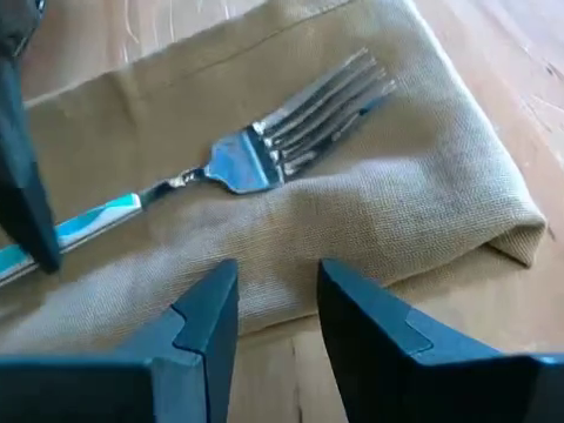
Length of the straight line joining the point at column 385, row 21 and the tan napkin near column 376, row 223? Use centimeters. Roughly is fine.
~9 cm
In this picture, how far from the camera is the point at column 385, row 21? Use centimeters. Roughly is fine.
~15 cm
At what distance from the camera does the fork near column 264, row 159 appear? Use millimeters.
~137 mm
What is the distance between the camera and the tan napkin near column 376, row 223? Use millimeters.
~115 mm
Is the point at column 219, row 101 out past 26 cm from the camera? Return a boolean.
false
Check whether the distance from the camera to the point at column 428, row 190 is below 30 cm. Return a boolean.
true
